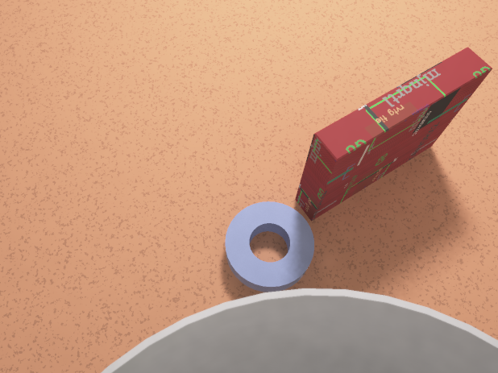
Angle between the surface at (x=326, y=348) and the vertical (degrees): 13
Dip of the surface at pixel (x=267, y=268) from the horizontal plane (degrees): 0
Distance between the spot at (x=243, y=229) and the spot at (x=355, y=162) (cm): 10
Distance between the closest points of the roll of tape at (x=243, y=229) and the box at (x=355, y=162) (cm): 1
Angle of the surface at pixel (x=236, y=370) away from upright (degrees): 19
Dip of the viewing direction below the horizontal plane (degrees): 64
